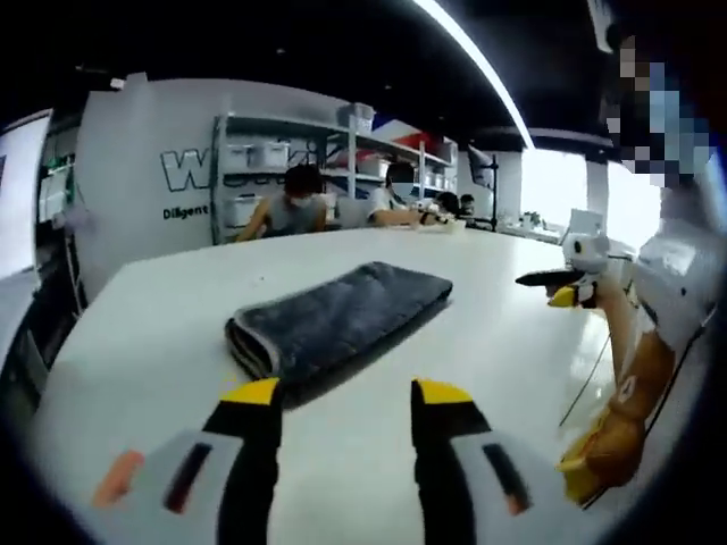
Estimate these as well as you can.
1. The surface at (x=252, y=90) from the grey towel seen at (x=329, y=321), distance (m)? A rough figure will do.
Looks like 3.1 meters.
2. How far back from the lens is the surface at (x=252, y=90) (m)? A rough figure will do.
I'd say 2.0 meters.
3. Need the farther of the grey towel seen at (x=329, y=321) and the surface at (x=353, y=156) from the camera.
My answer is the surface at (x=353, y=156).
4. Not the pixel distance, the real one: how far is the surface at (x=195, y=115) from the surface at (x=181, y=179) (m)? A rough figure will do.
Around 0.7 meters.
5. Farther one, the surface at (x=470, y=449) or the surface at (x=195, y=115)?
The surface at (x=195, y=115) is deeper.
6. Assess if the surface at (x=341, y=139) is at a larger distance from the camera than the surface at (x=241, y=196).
Yep
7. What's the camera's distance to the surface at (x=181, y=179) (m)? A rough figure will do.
Close to 1.8 meters.
